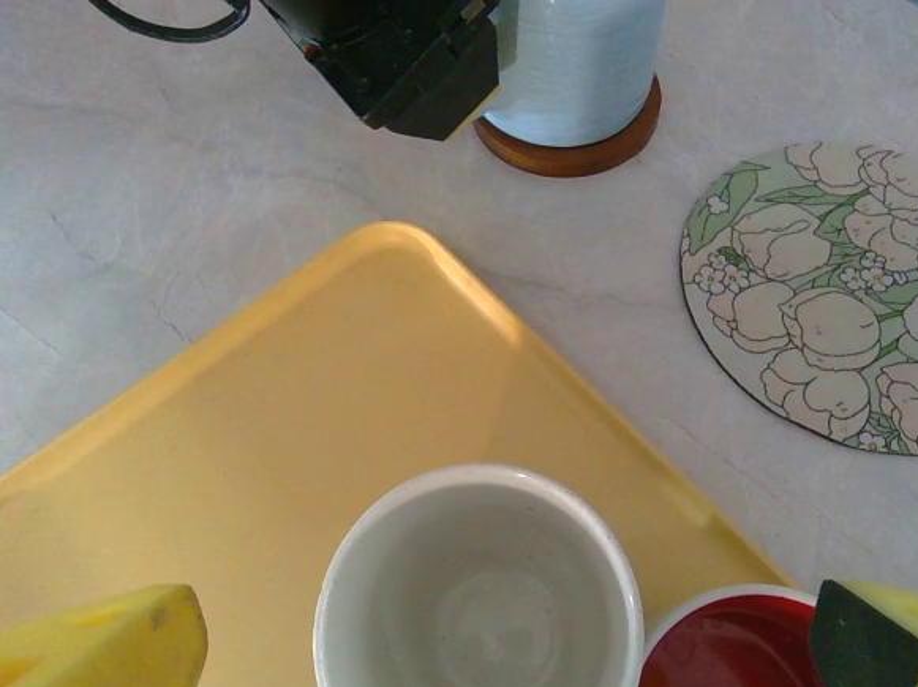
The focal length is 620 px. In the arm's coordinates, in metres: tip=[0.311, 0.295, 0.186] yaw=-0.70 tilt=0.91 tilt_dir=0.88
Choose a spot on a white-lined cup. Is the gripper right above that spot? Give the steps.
White-lined cup: at (479, 618)
Going straight down, the gripper lands at: (509, 656)
Error right in the image ≈ -0.011 m
Error up in the image ≈ 0.014 m
Image right, in the arm's axes = (cos(yaw), sin(yaw)) = (cos(-0.70), sin(-0.70)) = (0.765, -0.644)
Image up, in the arm's axes = (-sin(yaw), cos(yaw)) = (0.644, 0.765)
Move = error right · image right + error up · image up = -0.011 · (0.765, -0.644) + 0.014 · (0.644, 0.765) = (0.001, 0.018) m
Target = tip + move = (0.311, 0.295) + (0.001, 0.018) = (0.312, 0.313) m
Distance to move = √(0.001² + 0.018²) = 0.018 m
Lined up (within 0.02 m)? 0.018 < 0.02, so yes
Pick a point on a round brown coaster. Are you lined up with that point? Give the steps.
Round brown coaster: at (572, 155)
Going straight down, the gripper lands at: (509, 656)
Error right in the image ≈ 0.038 m
Error up in the image ≈ 0.250 m
Image right, in the arm's axes = (cos(yaw), sin(yaw)) = (cos(-0.70), sin(-0.70)) = (0.765, -0.644)
Image up, in the arm's axes = (-sin(yaw), cos(yaw)) = (0.644, 0.765)
Move = error right · image right + error up · image up = 0.038 · (0.765, -0.644) + 0.250 · (0.644, 0.765) = (0.190, 0.167) m
Target = tip + move = (0.311, 0.295) + (0.190, 0.167) = (0.501, 0.462) m
Distance to move = √(0.190² + 0.167²) = 0.253 m
Lined up (within 0.02 m)? 0.253 ≥ 0.02, so no
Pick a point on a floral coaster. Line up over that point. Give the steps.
Floral coaster: at (854, 300)
Going straight down, the gripper lands at: (509, 656)
Error right in the image ≈ 0.172 m
Error up in the image ≈ 0.159 m
Image right, in the arm's axes = (cos(yaw), sin(yaw)) = (cos(-0.70), sin(-0.70)) = (0.765, -0.644)
Image up, in the arm's axes = (-sin(yaw), cos(yaw)) = (0.644, 0.765)
Move = error right · image right + error up · image up = 0.172 · (0.765, -0.644) + 0.159 · (0.644, 0.765) = (0.234, 0.011) m
Target = tip + move = (0.311, 0.295) + (0.234, 0.011) = (0.545, 0.306) m
Distance to move = √(0.234² + 0.011²) = 0.234 m
Lined up to begin with (within 0.02 m)? 0.234 ≥ 0.02, so no
